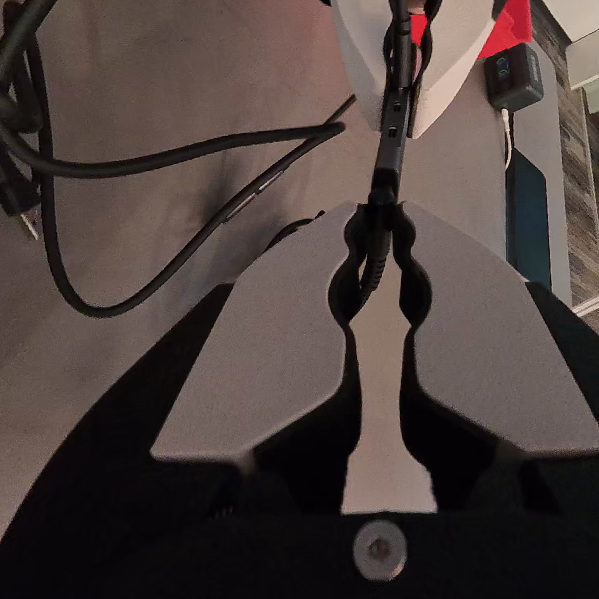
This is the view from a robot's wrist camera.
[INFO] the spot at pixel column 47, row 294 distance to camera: 25.0 centimeters.
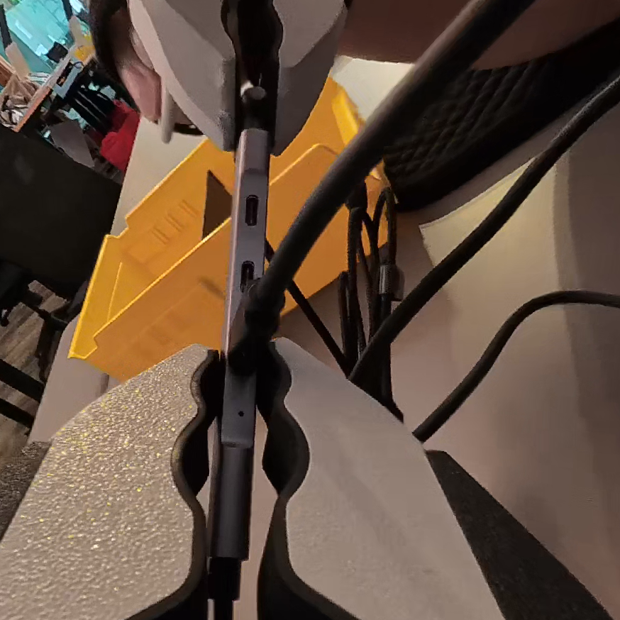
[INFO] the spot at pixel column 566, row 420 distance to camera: 27.7 centimeters.
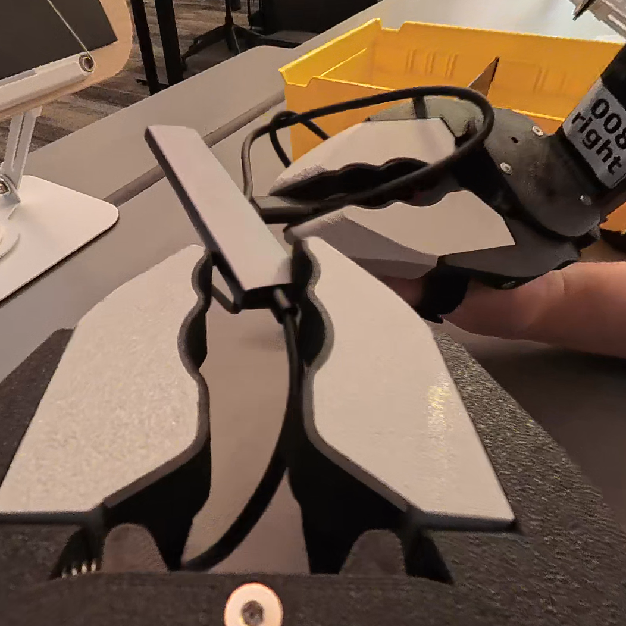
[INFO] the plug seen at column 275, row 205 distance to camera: 16.5 centimeters.
